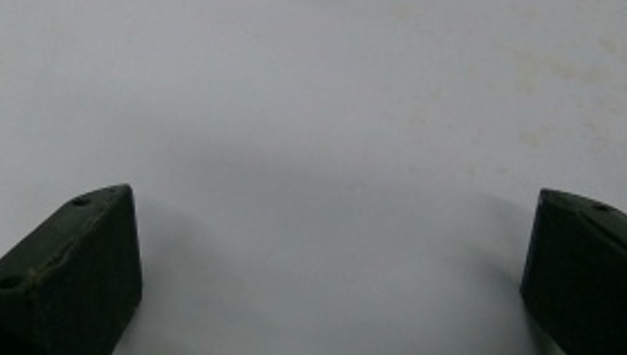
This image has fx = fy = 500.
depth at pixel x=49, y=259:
6.4 cm
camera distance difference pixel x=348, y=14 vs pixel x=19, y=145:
2.8 cm
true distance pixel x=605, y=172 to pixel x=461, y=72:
4.3 cm
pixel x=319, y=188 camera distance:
11.6 cm
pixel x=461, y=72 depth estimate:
13.7 cm
